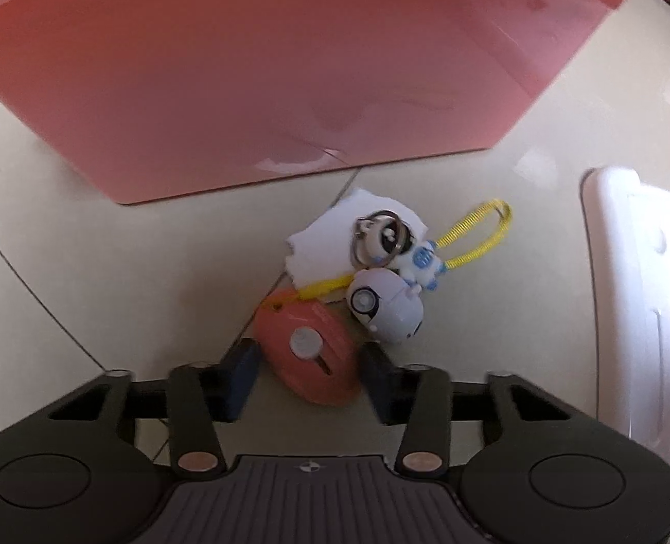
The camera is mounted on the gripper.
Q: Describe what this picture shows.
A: A black gripper reaches toward a coral oval item with a small white figurine, a metal ring and a yellow cord attached, lying by a scrap of white paper on a pale tiled floor between a large pinkish-red object and a white plastic one.
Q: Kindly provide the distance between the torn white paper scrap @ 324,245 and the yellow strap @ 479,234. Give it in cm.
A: 8.9 cm.
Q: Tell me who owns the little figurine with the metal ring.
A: I can't tell from the photo.
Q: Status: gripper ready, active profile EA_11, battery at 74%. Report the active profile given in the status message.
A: EA_11
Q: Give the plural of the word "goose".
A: Geese
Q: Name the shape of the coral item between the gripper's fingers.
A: Oval
